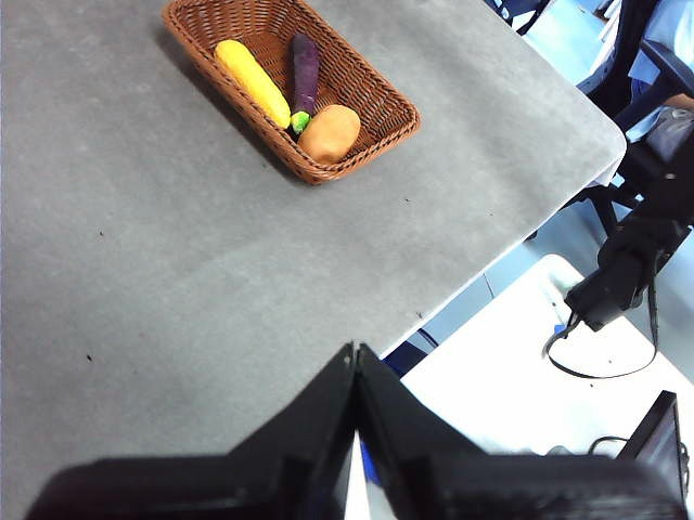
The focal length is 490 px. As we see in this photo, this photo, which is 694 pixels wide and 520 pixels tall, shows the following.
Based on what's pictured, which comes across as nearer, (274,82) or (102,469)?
(102,469)

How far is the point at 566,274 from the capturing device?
0.655m

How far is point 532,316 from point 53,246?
0.517 metres

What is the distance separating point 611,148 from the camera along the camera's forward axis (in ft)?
2.756

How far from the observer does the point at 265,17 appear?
2.201 ft

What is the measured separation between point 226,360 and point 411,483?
0.403 metres

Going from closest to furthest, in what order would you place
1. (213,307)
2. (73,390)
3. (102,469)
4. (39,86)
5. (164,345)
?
(102,469) → (73,390) → (164,345) → (213,307) → (39,86)

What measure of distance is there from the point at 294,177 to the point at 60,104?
0.255 m

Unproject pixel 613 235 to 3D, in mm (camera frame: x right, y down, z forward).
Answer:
(296, -29, 569)

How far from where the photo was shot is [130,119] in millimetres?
541

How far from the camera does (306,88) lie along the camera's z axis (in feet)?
2.039

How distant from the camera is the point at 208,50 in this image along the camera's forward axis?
24.80 inches

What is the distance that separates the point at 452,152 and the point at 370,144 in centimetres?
13.0

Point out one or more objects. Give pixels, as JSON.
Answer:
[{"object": "basket", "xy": [374, 134]}]

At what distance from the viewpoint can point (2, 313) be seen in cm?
40.2

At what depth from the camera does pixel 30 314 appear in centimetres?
40.8

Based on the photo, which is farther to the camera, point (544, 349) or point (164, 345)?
point (544, 349)

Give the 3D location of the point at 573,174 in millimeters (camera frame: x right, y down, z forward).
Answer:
(337, -133, 765)
